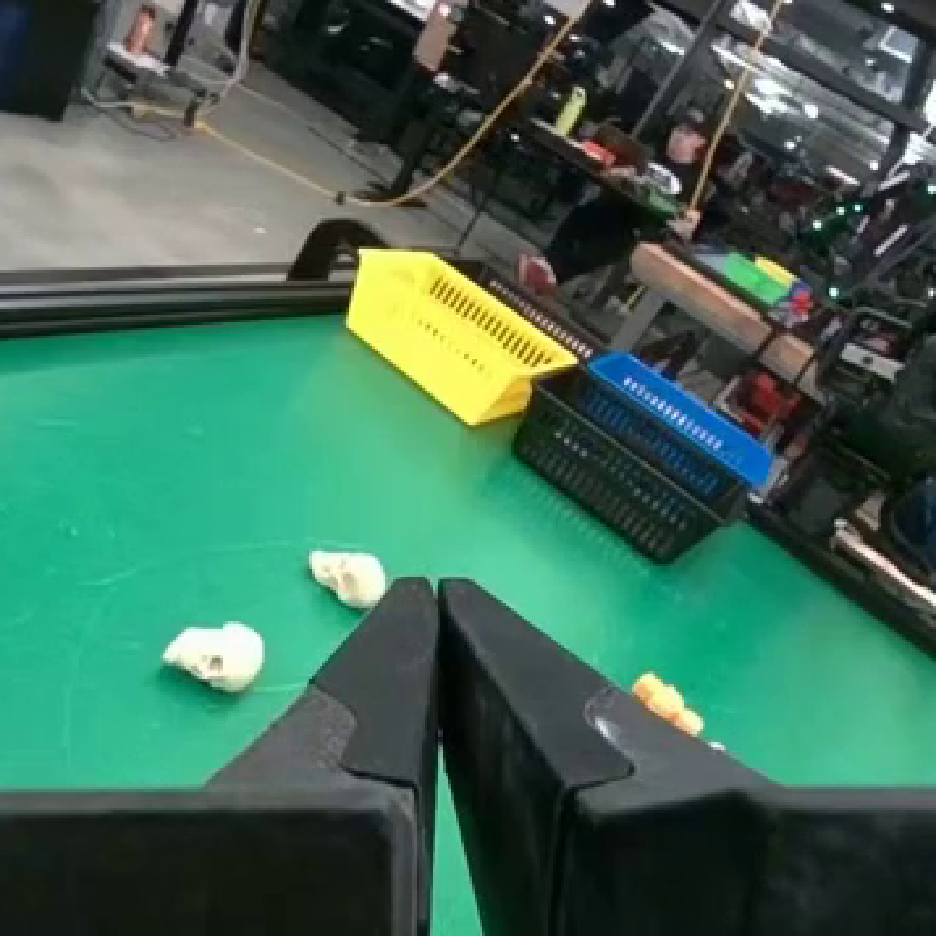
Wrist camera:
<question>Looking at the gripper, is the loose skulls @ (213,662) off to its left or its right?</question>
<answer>left</answer>
